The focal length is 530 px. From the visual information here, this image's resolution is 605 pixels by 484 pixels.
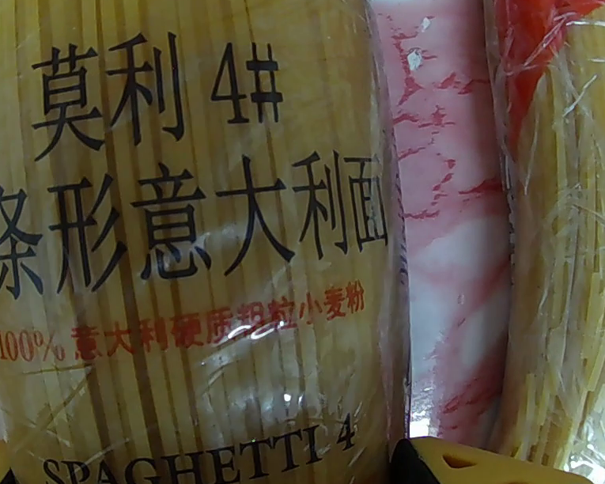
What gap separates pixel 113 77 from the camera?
6.4cm

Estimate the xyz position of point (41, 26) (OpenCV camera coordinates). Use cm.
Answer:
(-3.5, -3.0, 6.3)

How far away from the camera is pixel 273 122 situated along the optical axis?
72 millimetres

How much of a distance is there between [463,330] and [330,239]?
5.2 centimetres

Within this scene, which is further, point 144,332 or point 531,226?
point 531,226

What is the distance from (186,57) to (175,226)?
23 millimetres

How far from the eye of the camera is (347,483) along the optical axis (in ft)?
0.25

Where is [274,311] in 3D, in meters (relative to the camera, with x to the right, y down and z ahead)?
(-0.004, 0.009, 0.071)

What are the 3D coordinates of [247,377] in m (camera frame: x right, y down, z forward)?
(-0.007, 0.018, 0.070)

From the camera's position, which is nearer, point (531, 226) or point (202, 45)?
point (202, 45)

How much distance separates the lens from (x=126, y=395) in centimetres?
6.5

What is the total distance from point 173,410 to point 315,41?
0.183 ft

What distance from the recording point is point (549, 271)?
3.80 inches

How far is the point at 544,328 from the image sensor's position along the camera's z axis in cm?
9.6

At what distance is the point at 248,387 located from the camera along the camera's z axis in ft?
0.23

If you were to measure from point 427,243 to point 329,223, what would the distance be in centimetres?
4.0

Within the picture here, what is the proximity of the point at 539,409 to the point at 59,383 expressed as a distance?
0.285 ft

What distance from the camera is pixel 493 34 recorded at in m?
0.11

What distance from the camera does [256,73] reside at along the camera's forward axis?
71 mm

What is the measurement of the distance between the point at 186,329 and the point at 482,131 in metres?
0.08

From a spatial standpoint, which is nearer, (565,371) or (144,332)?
(144,332)
